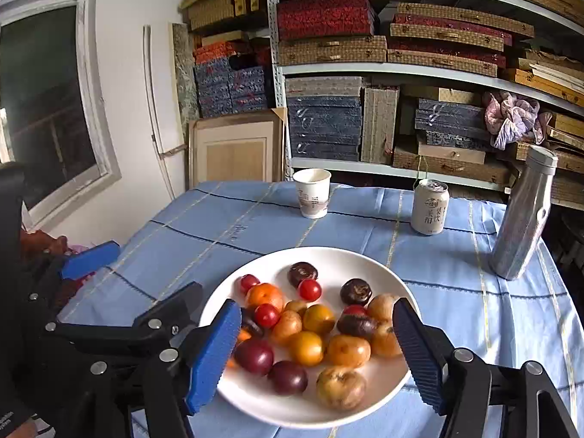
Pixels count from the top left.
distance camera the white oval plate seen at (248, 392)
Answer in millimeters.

228mm, roughly.

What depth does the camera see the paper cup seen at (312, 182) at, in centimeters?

It's about 47.5cm away.

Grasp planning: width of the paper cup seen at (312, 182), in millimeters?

It's about 60mm across.

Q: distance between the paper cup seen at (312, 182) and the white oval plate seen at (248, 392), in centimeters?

It's about 36.0cm.

